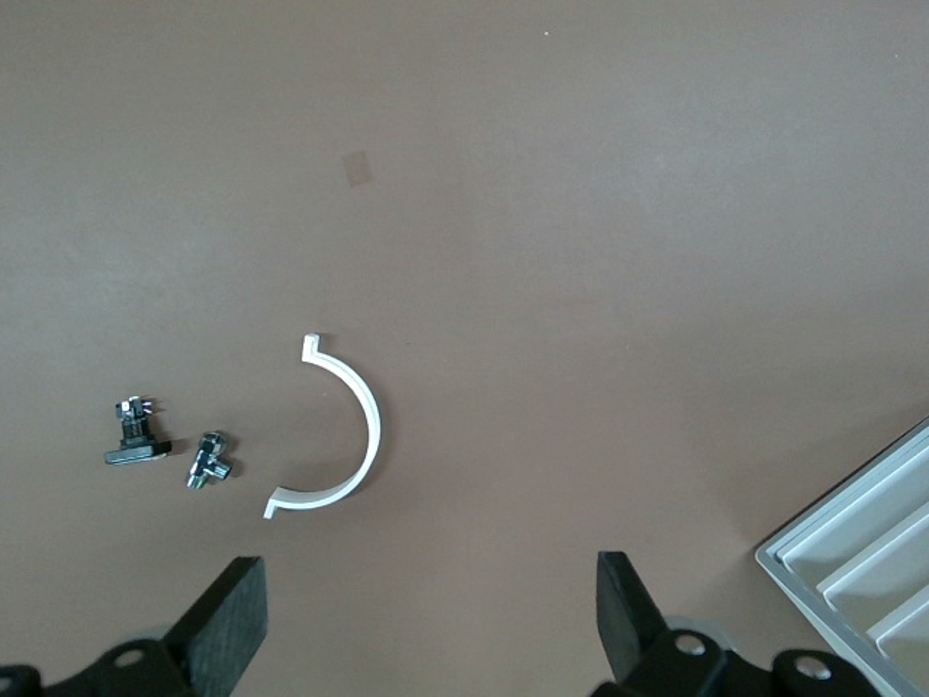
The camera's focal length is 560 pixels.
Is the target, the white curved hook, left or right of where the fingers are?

Left.

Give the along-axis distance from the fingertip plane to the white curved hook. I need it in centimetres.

Around 39.8 centimetres.

